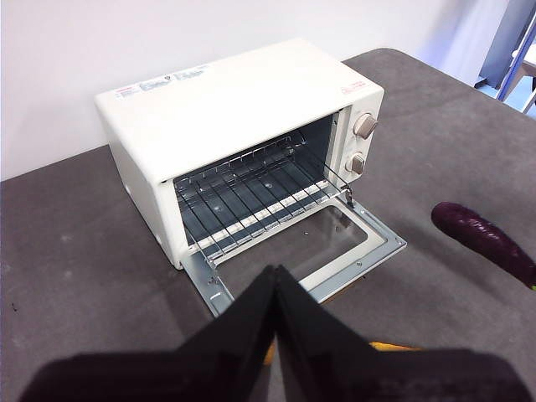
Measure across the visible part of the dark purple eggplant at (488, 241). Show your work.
Actual size ≈ 4.1 cm
Endpoints: (481, 254), (498, 227)
Size in pixels = sqrt((498 - 481)^2 + (254 - 227)^2) = 32 px
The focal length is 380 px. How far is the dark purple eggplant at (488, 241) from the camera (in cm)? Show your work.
Depth = focal length * actual size / size in pixels = 380 * 4.1 / 32 = 48.7 cm
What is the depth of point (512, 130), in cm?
83.8
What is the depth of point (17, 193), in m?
0.676
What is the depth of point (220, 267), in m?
0.579
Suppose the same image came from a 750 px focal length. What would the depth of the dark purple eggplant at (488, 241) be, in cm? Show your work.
Depth = focal length * actual size / size in pixels = 750 * 4.1 / 32 = 96.1 cm
